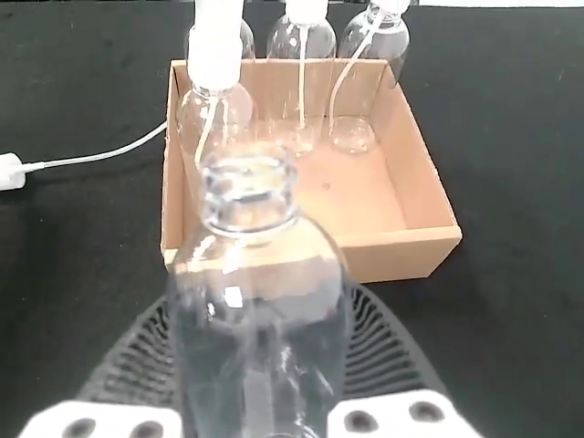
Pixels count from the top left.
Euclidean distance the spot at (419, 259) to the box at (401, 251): 2 cm
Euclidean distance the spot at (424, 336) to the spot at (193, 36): 19 cm
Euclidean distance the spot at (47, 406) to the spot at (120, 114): 19 cm
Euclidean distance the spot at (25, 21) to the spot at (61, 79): 8 cm
